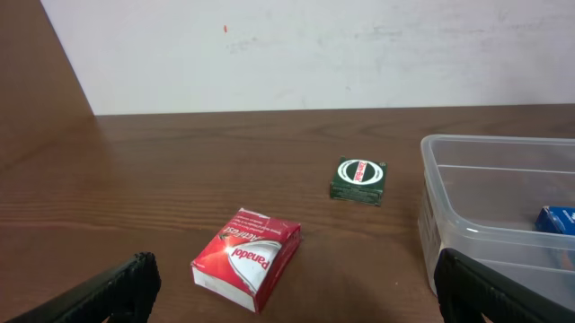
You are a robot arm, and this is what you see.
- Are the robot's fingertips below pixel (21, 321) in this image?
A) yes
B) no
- B
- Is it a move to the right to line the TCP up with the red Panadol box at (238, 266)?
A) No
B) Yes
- A
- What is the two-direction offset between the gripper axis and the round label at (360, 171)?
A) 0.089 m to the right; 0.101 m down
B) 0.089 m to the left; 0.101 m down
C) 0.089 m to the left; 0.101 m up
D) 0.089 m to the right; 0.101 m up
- A
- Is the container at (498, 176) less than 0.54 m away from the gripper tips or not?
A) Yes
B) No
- A
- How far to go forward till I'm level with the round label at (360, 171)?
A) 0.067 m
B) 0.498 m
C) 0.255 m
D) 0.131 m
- C
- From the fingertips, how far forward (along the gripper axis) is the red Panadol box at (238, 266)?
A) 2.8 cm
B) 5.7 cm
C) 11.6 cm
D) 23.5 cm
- C
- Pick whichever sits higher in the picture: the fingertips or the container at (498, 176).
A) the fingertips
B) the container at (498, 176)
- B
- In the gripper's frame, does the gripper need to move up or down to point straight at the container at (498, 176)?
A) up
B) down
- B
